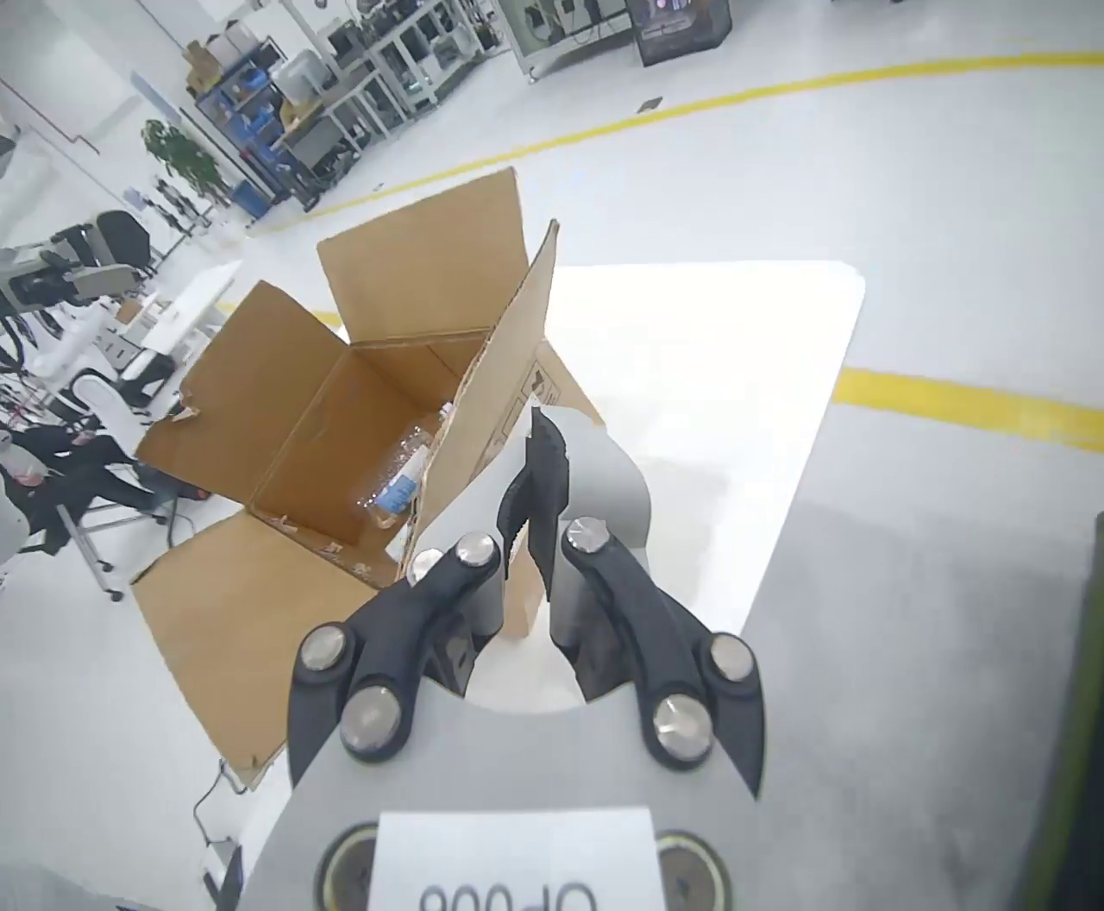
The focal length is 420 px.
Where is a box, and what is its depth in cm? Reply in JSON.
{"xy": [284, 414], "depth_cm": 47.5}
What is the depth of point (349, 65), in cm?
408.1
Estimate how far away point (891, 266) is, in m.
1.05
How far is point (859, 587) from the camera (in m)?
0.76
